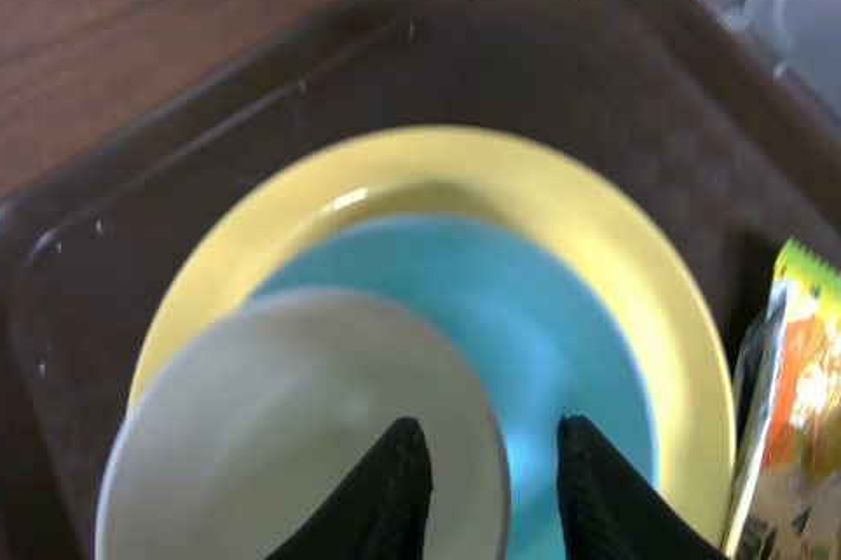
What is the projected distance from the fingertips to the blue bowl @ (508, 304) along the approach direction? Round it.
7 cm
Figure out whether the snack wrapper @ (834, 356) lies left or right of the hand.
right
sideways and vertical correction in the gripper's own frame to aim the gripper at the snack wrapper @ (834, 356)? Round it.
right by 11 cm, down by 3 cm
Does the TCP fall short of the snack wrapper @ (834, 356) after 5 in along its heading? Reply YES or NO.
NO
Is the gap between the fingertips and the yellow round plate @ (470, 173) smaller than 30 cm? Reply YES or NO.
YES
